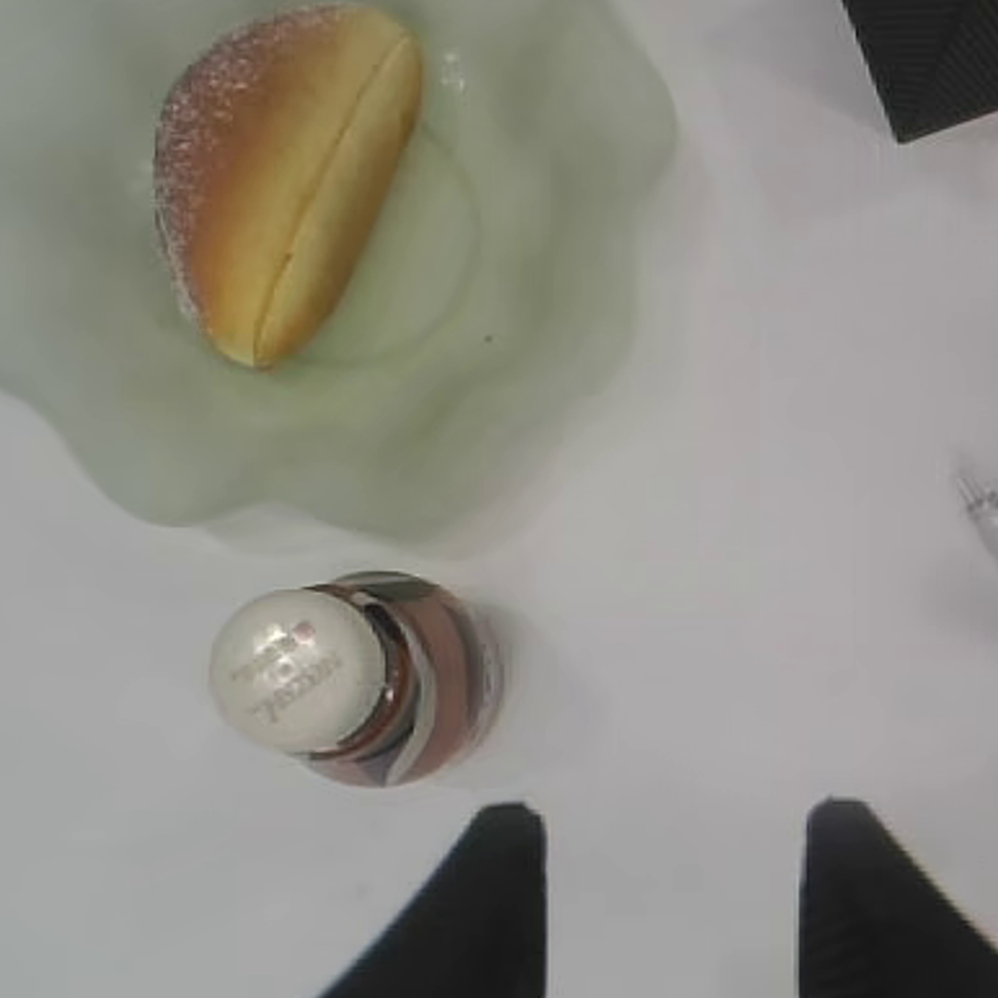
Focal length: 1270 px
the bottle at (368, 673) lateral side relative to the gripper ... left
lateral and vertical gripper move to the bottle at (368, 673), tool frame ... left by 5.9 cm; down by 3.9 cm
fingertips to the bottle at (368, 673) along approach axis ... 12.7 cm
